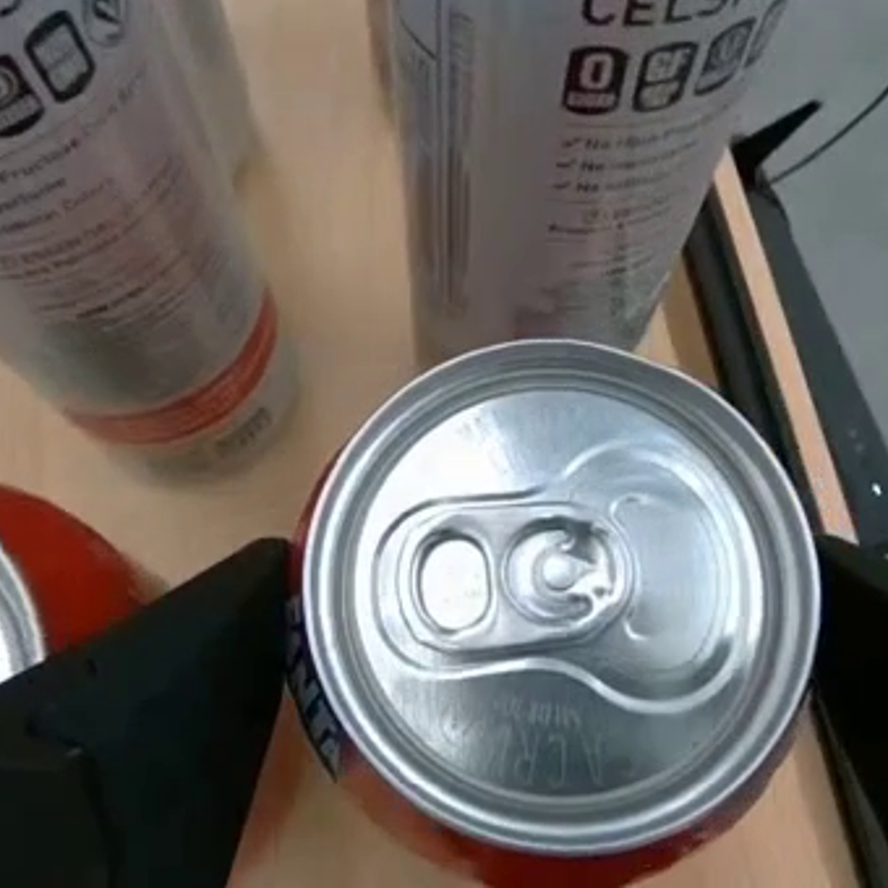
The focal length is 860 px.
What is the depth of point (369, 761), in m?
0.08
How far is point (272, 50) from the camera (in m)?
0.28
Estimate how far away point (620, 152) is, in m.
0.12
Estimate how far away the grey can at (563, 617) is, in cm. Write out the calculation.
Physical span: about 5.5 cm
Edges: (303, 560), (808, 672)
Span in the image = sqrt((808 - 303)^2 + (672 - 560)^2) = 517 px
Distance from the camera = focal length * physical span / span in the image = 860 * 5.5 / 517 = 9.1 cm
